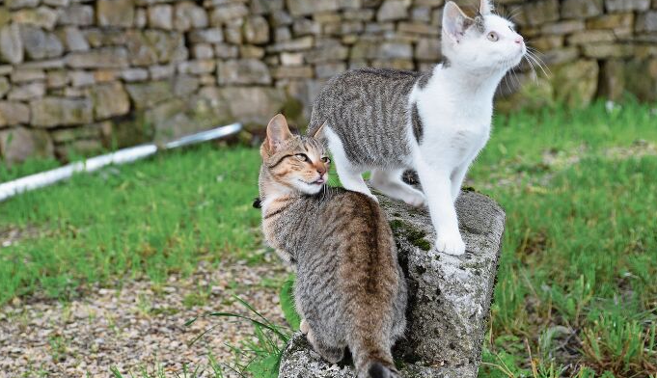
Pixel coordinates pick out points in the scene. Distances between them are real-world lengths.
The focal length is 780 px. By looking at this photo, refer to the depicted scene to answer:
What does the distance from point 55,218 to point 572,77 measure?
5.99 metres

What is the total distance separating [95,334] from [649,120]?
250 inches

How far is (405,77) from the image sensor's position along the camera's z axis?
12.0 ft

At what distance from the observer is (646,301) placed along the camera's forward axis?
4149mm

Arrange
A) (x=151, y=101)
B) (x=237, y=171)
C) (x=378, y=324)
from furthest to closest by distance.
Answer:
(x=151, y=101) → (x=237, y=171) → (x=378, y=324)

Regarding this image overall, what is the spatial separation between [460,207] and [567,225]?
170 cm

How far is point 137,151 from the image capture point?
8.16 meters

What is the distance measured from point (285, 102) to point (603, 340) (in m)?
5.93

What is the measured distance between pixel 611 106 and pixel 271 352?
21.5ft

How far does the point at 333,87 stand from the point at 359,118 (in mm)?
308

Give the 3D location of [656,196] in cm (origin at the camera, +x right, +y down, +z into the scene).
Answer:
(238, 5, 560)

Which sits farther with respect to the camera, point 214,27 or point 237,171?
point 214,27

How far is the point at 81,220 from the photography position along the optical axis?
625cm

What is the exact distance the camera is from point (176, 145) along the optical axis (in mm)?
8436

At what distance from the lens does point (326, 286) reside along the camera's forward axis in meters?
2.88

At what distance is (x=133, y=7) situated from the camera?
28.3ft

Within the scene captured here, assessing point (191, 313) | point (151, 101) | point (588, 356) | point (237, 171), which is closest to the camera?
point (588, 356)

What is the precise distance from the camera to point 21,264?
5.28 meters

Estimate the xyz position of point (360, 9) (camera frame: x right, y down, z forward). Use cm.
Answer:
(37, -209, 908)

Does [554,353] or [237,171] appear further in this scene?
[237,171]

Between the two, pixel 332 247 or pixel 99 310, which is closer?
pixel 332 247

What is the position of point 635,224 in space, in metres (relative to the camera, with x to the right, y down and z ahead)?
(2.00, 0.23, 5.05)

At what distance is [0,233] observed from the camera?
6347mm
